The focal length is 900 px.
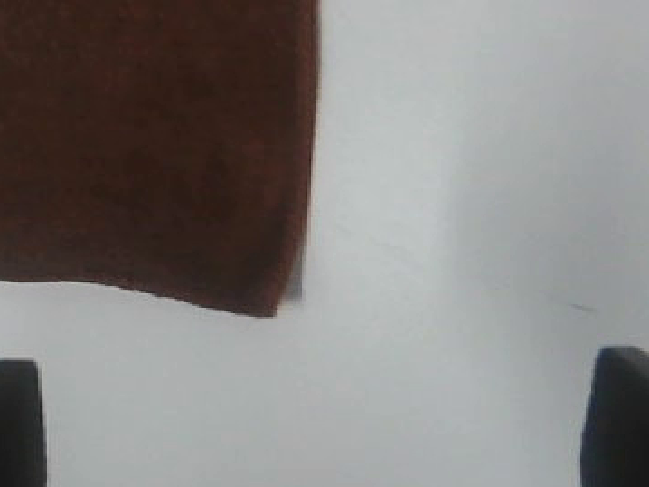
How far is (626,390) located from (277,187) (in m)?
0.142

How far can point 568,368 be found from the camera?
0.217m

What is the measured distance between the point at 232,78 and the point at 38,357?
0.345ft

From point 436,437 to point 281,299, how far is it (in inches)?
2.08

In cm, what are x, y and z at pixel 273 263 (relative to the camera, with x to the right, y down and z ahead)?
(-1.4, 0.5, 24.1)

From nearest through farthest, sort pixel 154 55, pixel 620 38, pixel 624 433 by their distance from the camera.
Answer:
pixel 624 433, pixel 620 38, pixel 154 55

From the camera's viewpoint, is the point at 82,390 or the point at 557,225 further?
the point at 82,390

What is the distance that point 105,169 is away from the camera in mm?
257

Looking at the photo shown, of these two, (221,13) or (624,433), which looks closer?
(624,433)

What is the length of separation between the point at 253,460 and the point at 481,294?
0.261 feet

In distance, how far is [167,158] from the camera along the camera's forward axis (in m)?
0.249

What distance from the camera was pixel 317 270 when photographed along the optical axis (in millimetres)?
237

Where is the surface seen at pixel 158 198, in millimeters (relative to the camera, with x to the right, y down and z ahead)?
(-47, -13, 252)

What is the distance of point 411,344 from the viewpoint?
230 mm

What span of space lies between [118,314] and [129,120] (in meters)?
0.056

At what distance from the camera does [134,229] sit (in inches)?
10.07

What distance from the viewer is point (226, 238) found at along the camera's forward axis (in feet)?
0.806

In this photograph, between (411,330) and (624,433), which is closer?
(624,433)

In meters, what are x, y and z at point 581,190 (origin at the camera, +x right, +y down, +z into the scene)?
(0.059, -0.012, 0.211)

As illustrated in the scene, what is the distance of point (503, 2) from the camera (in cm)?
21.2

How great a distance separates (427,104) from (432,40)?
0.051 ft

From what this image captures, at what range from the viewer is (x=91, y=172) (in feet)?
0.849

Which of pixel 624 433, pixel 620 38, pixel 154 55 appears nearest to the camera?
pixel 624 433
